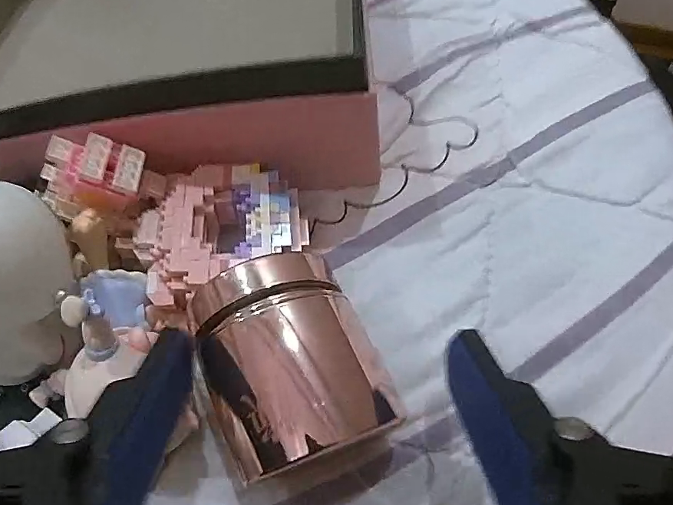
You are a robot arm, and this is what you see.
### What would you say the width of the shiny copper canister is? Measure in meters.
Around 0.042 m.

